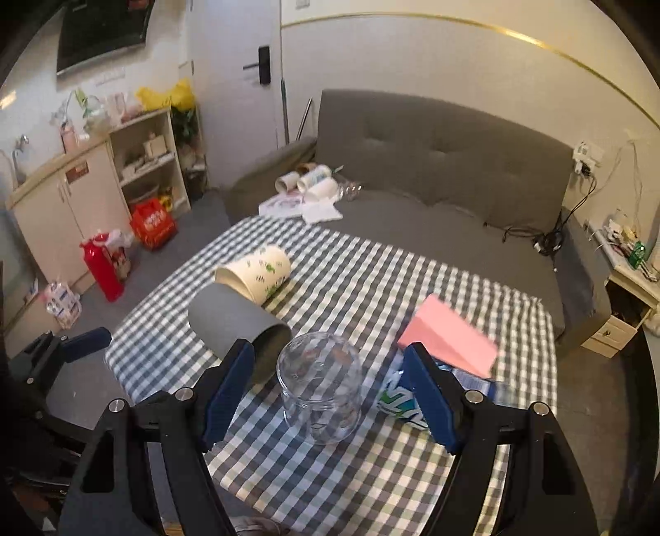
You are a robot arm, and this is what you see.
distance from camera to the spot at pixel (192, 147): 1.645m
distance from camera to the spot at pixel (273, 292): 0.317m
distance from camera to the spot at pixel (231, 335): 0.207m
distance from camera to the spot at pixel (166, 359): 0.250m
